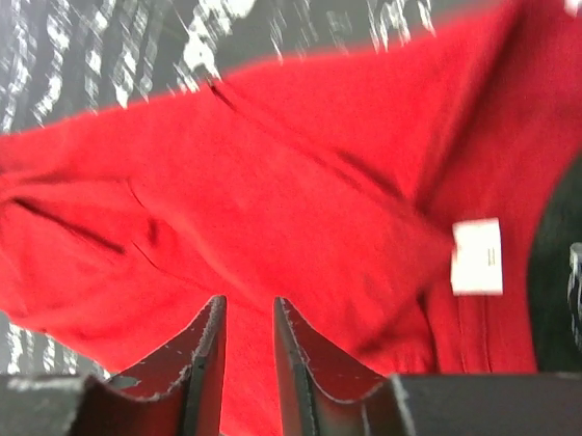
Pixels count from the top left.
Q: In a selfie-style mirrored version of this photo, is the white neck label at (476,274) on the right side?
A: no
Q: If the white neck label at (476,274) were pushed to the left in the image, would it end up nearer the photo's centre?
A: yes
